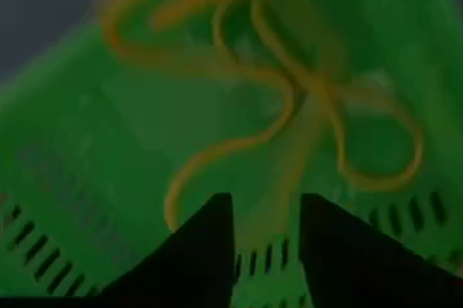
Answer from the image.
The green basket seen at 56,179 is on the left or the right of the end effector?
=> left
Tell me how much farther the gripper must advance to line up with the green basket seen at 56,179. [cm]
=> 5.4 cm
